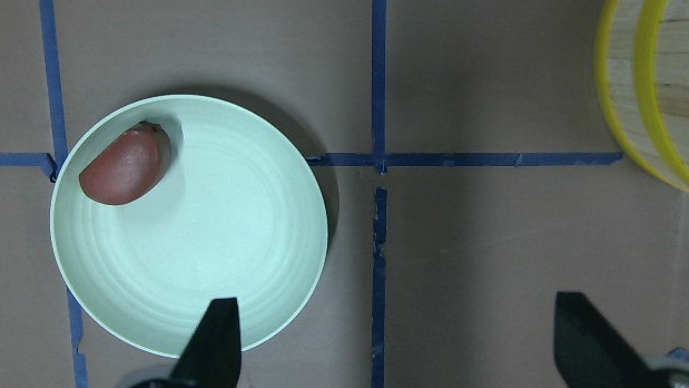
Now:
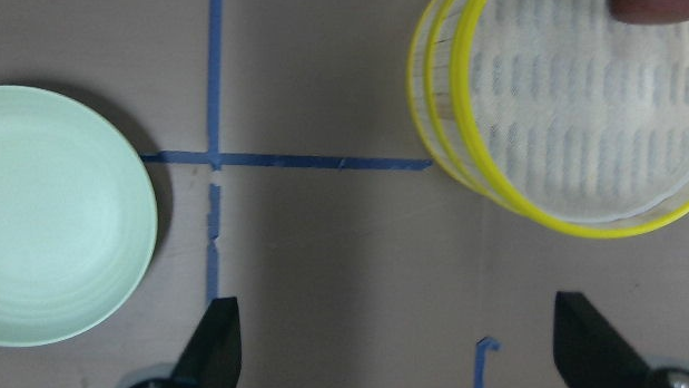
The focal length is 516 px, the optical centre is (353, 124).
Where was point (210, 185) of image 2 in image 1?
[377, 188]
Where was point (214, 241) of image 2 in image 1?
[380, 247]
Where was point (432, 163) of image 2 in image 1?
[622, 156]
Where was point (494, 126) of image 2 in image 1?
out of view
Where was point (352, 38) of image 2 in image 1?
[530, 18]
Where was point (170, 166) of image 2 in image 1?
[335, 170]
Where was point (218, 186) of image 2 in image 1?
[385, 189]
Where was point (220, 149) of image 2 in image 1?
[387, 150]
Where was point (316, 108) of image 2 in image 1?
[490, 100]
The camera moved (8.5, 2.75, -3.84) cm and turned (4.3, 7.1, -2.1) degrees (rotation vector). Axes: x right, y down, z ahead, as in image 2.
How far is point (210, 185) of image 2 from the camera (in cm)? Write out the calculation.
In image 1: (377, 188)
Lens distortion: small
With the camera's turn undone = (377, 188) rotated by (-4.3, -7.1, 2.1) degrees = (310, 228)
Disparity in x = 310 - 210 = 100 px
Pixels from centre = 310 - 353 = -43 px
Depth = (focal length * move right - pixels from centre * move ahead) / disparity = (516 * 8.5 - (-43) * (-3.84)) / 100 = (4386 - 165.12) / 100 = 4220.88 / 100 = 42.2 cm
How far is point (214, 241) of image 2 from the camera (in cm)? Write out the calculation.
In image 1: (380, 247)
Lens distortion: small
With the camera's turn undone = (380, 247) rotated by (-4.3, -7.1, 2.1) degrees = (310, 289)
Disparity in x = 310 - 214 = 96 px
Pixels from centre = 310 - 353 = -43 px
Depth = (focal length * move right - pixels from centre * move ahead) / disparity = (516 * 8.5 - (-43) * (-3.84)) / 96 = (4386 - 165.12) / 96 = 4220.88 / 96 = 44.0 cm
